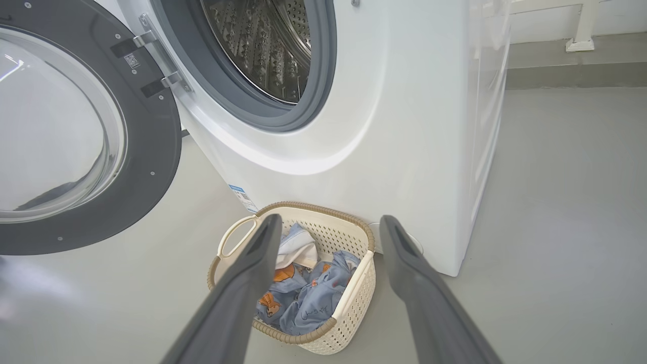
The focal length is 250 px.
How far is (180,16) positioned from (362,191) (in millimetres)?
422

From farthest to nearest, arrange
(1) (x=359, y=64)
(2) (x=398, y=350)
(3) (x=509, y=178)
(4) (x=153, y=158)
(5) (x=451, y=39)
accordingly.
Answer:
(3) (x=509, y=178), (4) (x=153, y=158), (2) (x=398, y=350), (1) (x=359, y=64), (5) (x=451, y=39)

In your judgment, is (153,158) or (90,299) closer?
(153,158)

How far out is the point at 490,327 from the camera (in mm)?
385

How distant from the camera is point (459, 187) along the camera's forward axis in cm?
30.0

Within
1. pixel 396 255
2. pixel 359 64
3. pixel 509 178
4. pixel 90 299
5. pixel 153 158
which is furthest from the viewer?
pixel 90 299

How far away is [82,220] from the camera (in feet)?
1.517

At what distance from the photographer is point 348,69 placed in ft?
0.947

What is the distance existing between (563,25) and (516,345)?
1.050 metres

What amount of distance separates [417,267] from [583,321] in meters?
0.479

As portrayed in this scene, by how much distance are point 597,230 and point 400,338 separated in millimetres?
415

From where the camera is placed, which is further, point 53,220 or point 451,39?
point 53,220

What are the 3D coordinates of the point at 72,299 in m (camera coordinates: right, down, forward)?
(-0.827, 0.323, 0.785)

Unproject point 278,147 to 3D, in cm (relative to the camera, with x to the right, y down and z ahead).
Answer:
(-8.3, -10.3, 47.2)

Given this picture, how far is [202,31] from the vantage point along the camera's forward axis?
44.6 centimetres

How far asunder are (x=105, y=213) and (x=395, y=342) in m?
0.596

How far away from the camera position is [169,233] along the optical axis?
88.4 centimetres

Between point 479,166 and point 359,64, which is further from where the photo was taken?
point 479,166

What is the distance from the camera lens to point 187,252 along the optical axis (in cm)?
77.1

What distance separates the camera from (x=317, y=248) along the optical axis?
56.9 centimetres

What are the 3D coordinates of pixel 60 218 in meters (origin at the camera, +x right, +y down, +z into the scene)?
(-0.484, 0.030, 0.441)

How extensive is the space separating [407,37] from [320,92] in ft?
0.457

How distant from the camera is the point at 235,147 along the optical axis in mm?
536
